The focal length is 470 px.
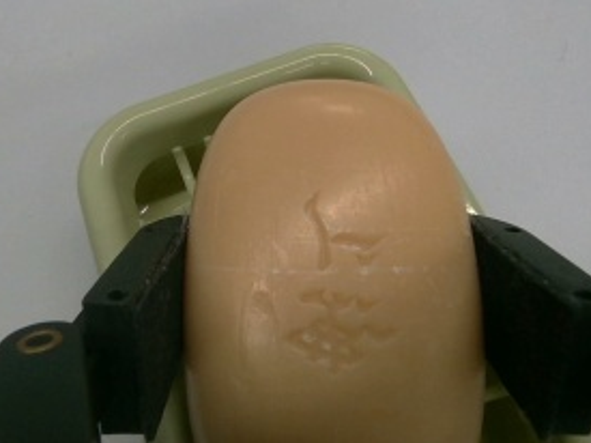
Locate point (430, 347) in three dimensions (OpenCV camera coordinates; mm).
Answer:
(21, 20, 73)

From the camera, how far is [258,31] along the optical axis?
0.529ft

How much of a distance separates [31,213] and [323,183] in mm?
102

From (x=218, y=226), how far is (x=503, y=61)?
0.129m

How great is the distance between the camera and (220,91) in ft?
0.379

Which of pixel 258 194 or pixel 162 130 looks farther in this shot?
pixel 162 130

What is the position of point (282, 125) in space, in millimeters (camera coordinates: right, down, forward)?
(-2, -17, 85)

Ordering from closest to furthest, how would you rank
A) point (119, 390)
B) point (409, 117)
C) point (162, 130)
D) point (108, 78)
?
point (119, 390) < point (409, 117) < point (162, 130) < point (108, 78)

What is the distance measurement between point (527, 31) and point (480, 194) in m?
0.067

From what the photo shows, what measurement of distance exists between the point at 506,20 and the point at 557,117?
0.041m

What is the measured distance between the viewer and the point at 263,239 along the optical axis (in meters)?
0.076

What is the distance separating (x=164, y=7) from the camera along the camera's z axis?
16.4 centimetres

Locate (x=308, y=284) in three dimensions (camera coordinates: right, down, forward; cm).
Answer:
(0.2, 1.0, 7.3)

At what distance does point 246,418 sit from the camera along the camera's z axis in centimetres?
7.0

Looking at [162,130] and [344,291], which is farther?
[162,130]

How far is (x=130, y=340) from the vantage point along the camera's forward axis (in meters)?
0.065

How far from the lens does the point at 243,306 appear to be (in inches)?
2.87

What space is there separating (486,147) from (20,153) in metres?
0.147

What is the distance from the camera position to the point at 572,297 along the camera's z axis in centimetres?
6.7

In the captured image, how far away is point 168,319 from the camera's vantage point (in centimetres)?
7.7

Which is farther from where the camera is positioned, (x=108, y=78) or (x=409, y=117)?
(x=108, y=78)

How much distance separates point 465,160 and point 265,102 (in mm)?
82

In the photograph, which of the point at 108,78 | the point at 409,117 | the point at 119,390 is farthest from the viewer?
the point at 108,78
